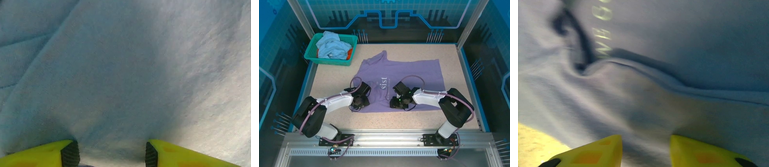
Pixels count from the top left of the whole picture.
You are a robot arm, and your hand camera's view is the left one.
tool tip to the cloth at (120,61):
44 mm
